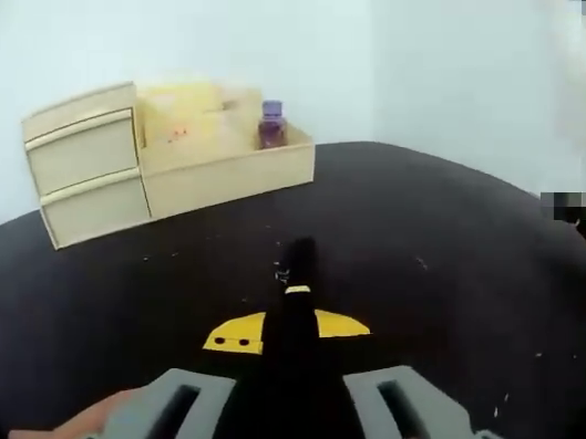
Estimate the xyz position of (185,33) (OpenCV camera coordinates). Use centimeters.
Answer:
(-19.0, -32.9, 28.6)

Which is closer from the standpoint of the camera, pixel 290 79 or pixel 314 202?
pixel 314 202

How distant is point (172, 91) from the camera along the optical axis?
0.894ft

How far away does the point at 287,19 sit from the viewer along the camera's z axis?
369 millimetres

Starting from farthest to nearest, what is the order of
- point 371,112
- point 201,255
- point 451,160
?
point 371,112 → point 451,160 → point 201,255

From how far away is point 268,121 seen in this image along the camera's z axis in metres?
0.282

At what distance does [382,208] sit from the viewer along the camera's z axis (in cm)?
24.6

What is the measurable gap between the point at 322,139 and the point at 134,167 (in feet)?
1.535

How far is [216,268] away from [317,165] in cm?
28.5

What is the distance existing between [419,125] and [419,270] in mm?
519

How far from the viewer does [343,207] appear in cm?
24.9

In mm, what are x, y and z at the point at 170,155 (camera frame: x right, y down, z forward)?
(-152, -78, 255)

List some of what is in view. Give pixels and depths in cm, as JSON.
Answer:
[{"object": "small purple bottle", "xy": [273, 124], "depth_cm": 28.4}, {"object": "black table", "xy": [425, 242], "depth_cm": 18.5}, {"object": "open beige tray", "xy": [233, 170], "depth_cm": 24.9}]

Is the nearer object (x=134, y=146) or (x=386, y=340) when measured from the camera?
(x=386, y=340)

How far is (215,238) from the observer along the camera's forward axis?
196 millimetres

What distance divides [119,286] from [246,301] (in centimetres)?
9.9

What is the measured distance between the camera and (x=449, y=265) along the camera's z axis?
0.508 feet

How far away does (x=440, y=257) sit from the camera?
16.6 centimetres
